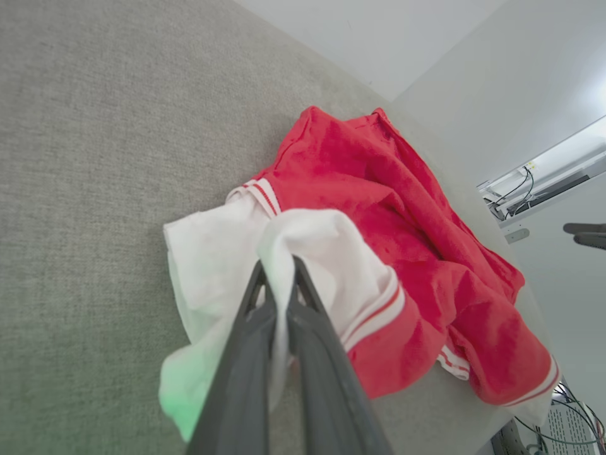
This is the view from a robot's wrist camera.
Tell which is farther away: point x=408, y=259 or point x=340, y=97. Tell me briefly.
I'd go with point x=340, y=97.
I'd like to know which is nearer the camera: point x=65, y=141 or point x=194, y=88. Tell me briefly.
Going with point x=65, y=141.
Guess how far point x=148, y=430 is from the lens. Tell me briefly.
About 0.118 m.
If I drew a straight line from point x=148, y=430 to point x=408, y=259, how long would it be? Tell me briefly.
Estimated: 0.196 m.
